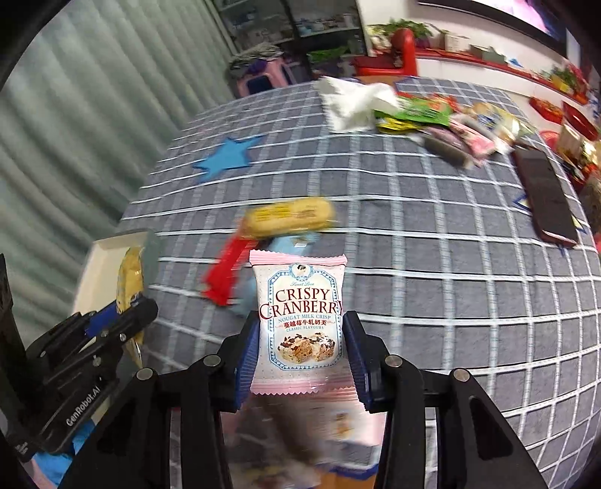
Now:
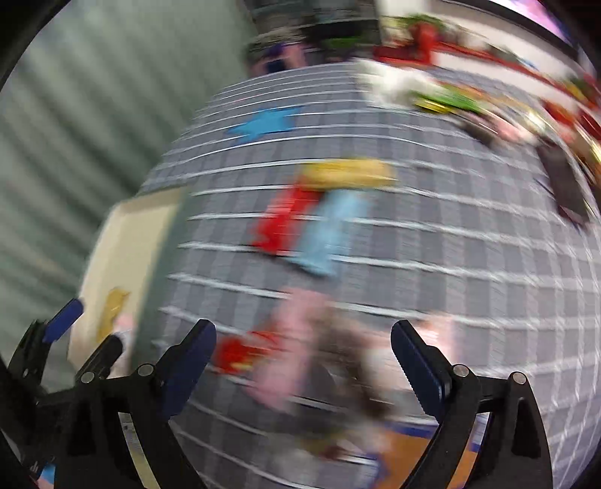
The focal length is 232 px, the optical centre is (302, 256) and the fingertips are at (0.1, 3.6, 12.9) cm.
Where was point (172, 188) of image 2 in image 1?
[140, 230]
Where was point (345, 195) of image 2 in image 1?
[286, 241]
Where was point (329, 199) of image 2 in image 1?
[271, 247]
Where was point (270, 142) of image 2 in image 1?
[229, 181]
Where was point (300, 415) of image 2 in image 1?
[239, 445]
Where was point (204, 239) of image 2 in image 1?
[164, 283]
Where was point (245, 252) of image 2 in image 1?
[196, 298]
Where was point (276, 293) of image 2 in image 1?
[218, 337]
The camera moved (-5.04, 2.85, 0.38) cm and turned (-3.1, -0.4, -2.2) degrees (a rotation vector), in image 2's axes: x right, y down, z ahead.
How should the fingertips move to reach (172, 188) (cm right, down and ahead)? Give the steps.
Same point in image 1: (140, 230)
Lens distortion: too large to triangulate
Depth by eye ≈ 25.1 cm
Right of the camera ≈ -16.4 cm
Down from the camera ≈ -8.6 cm
Offset = (right, down, depth) − fingertips = (-16.4, -8.6, 25.1) − (0.1, 3.6, 12.9) = (-16.5, -12.2, 12.2) cm
Between the fingers? no
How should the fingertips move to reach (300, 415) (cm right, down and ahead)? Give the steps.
Same point in image 1: (239, 445)
Lens distortion: too large to triangulate
Depth by eye ≈ 13.2 cm
Right of the camera ≈ -0.1 cm
Down from the camera ≈ 10.8 cm
Offset = (right, down, depth) − fingertips = (-0.1, 10.8, 13.2) − (0.1, 3.6, 12.9) = (-0.2, 7.2, 0.3) cm
Between the fingers? no
